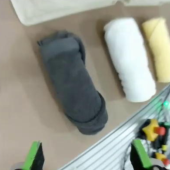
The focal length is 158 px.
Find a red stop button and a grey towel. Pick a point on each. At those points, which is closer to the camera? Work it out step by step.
Red stop button: pixel (156, 131), depth: about 65.7 cm
Grey towel: pixel (74, 96), depth: about 27.2 cm
Comparison: 27.2 < 65.7
Closer to the camera: grey towel
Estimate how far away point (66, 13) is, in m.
0.31
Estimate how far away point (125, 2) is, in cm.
40.3
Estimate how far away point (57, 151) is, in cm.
33.0
